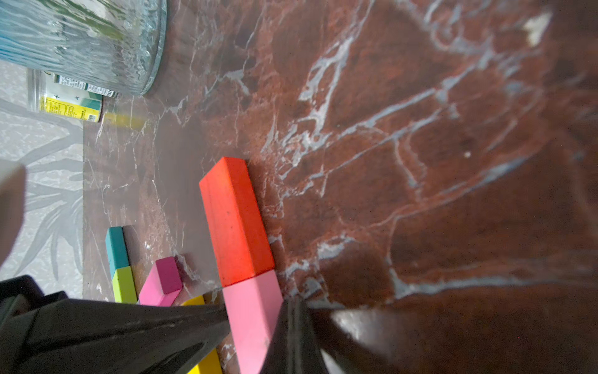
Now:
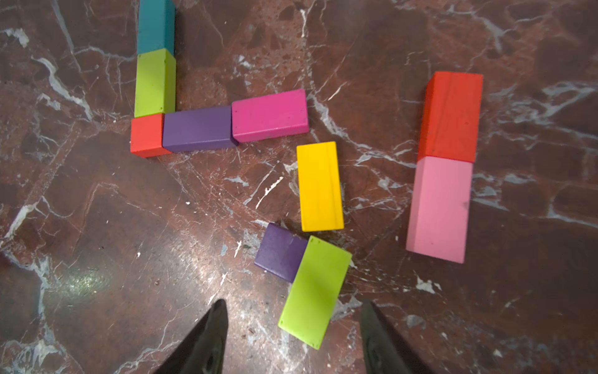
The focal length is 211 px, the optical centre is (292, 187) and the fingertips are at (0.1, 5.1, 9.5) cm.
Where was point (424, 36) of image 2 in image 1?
[203, 136]
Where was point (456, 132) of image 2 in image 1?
[230, 245]
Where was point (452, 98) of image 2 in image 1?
[214, 204]
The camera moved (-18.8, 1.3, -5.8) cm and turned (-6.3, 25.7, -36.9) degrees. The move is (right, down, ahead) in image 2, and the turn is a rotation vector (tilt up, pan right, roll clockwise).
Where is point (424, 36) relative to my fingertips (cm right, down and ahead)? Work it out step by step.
Same point in image 1: (203, 136)
Lens distortion: small
Without the rotation = (203, 136) rotated by (6.3, -25.7, 36.9) degrees = (140, -6)
Shift in x = 140 - 424 = -284 px
Pixels from centre = 140 - 292 = -152 px
Depth = (focal length * move right - pixels from centre * move ahead) / shift = (211 * (-18.8) - (-152) * (-5.8)) / (-284) = (-3966.8 - 881.6) / (-284) = -4848.4 / (-284) = 17.1 cm
Right of the camera ≈ 10.8 cm
Down from the camera ≈ -11.5 cm
From the fingertips = (right, down, depth) - fingertips = (10.8, -11.5, 17.1) - (0.1, 5.1, 9.5) = (10.7, -16.6, 7.6) cm
Would closing now pinch that exact spot? no
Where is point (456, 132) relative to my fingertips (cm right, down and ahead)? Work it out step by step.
Same point in image 1: (230, 245)
Lens distortion: small
Without the rotation = (230, 245) rotated by (6.3, -25.7, 36.9) degrees = (86, 137)
Shift in x = 86 - 456 = -370 px
Pixels from centre = 86 - 292 = -206 px
Depth = (focal length * move right - pixels from centre * move ahead) / shift = (211 * (-18.8) - (-206) * (-5.8)) / (-370) = (-3966.8 - 1194.8) / (-370) = -5161.6 / (-370) = 14.0 cm
Right of the camera ≈ 11.0 cm
Down from the camera ≈ -3.4 cm
From the fingertips = (right, down, depth) - fingertips = (11.0, -3.4, 14.0) - (0.1, 5.1, 9.5) = (10.9, -8.5, 4.5) cm
Would closing now pinch that exact spot? no
